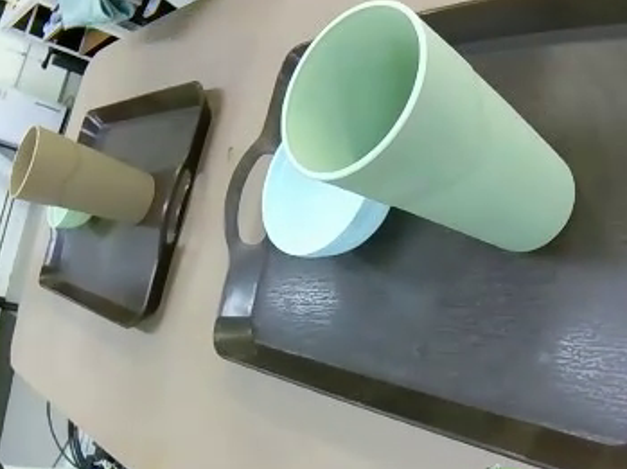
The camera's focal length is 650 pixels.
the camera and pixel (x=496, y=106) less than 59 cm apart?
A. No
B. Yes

B.

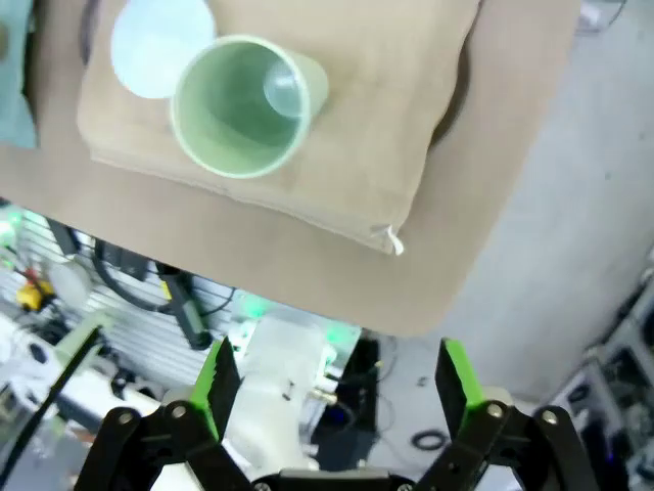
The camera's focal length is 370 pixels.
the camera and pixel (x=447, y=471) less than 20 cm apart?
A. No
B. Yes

B.

